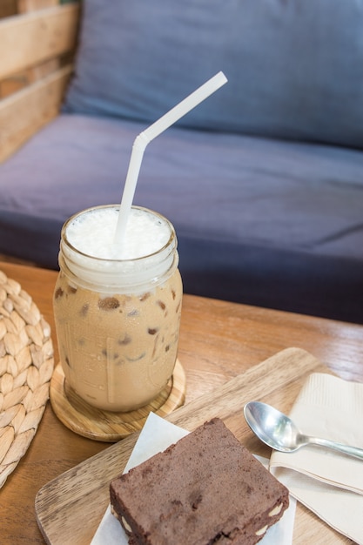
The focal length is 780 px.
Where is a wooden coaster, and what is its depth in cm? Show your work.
Location: (109, 419)
Edge pixels: (57, 413), (182, 403)
Apparent size = sqrt((182 - 57)^2 + (413 - 403)^2) = 125 px
Actual size: about 8.8 cm
Distance from the camera = focal length * actual size / apparent size = 780 * 8.8 / 125 = 54.9 cm
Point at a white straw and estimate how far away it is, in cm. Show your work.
Location: (150, 137)
Edge pixels: (115, 241), (219, 72)
Apparent size = sqrt((219 - 115)^2 + (241 - 72)^2) = 198 px
Actual size: about 11.8 cm
Distance from the camera = focal length * actual size / apparent size = 780 * 11.8 / 198 = 46.5 cm
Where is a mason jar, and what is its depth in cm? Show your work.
Location: (117, 307)
Edge pixels: (117, 206), (117, 410)
Apparent size = 410 - 206 = 204 px
Actual size: about 13.0 cm
Distance from the camera = focal length * actual size / apparent size = 780 * 13.0 / 204 = 49.7 cm
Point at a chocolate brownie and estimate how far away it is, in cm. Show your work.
Location: (198, 494)
Edge pixels: (111, 501), (284, 487)
Apparent size = sqrt((284 - 111)^2 + (501 - 487)^2) = 174 px
Actual size: about 10.0 cm
Distance from the camera = focal length * actual size / apparent size = 780 * 10.0 / 174 = 44.8 cm
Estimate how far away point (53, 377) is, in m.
0.569
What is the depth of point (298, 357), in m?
0.583
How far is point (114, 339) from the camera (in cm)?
49.0
